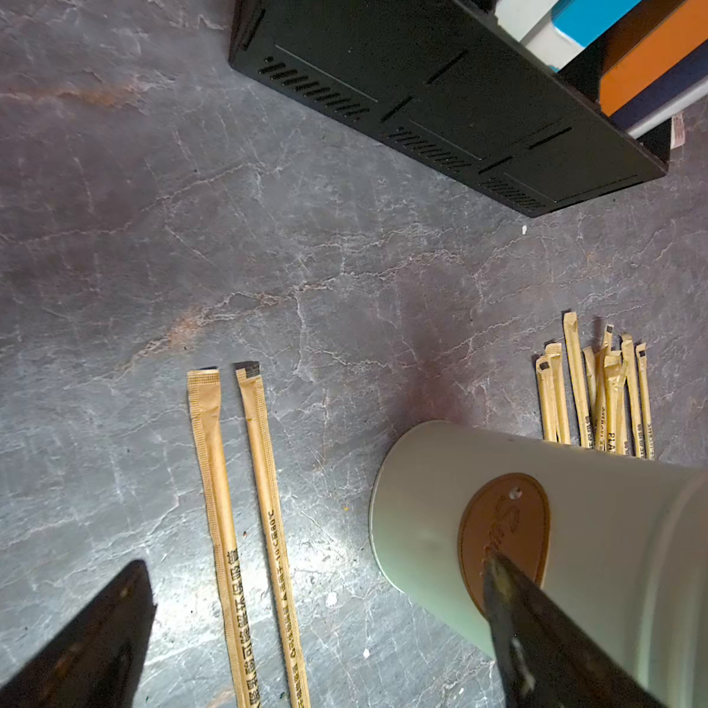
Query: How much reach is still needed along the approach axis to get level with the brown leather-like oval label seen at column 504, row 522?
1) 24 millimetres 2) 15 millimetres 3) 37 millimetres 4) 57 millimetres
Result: 4) 57 millimetres
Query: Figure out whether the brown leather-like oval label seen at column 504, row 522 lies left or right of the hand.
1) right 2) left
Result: 1) right
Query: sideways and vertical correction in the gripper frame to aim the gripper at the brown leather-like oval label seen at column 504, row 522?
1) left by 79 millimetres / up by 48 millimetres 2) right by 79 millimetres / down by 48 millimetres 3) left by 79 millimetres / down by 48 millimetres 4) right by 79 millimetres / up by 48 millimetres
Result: 2) right by 79 millimetres / down by 48 millimetres
